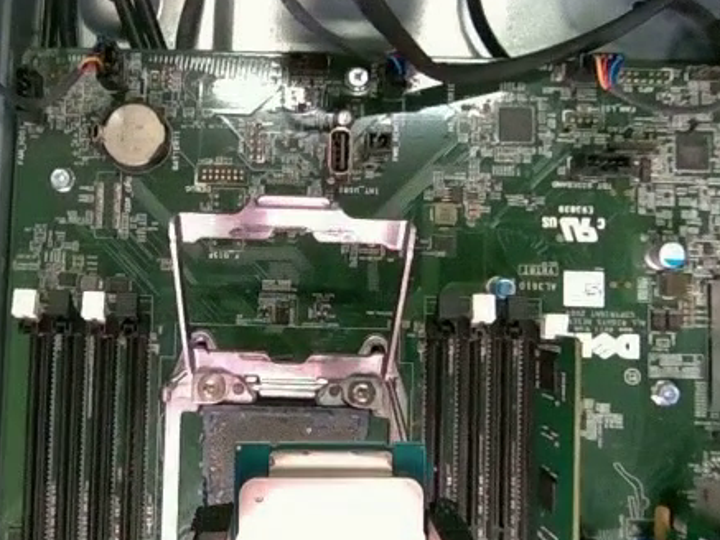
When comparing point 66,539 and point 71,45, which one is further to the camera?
point 71,45

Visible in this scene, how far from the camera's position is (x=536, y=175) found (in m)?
0.22

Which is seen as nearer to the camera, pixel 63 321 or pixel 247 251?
pixel 63 321

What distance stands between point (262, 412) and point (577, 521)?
0.09 m

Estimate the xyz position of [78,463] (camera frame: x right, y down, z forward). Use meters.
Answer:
(-0.088, 0.060, 0.196)

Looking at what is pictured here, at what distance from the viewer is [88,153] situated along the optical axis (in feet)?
0.67

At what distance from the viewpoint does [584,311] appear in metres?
0.22

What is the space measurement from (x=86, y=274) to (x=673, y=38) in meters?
0.21

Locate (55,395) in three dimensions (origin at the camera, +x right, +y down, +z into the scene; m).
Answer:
(-0.096, 0.040, 0.197)

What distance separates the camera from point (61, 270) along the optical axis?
0.20 m

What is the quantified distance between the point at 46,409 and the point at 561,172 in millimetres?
180

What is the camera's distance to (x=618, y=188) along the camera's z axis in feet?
0.72

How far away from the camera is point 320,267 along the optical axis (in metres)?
0.21

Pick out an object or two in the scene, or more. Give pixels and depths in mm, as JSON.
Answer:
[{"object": "load plate", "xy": [292, 288], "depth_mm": 208}]

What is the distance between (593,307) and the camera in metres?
0.22

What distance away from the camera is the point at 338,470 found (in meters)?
0.15

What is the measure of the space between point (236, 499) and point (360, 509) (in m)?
0.03
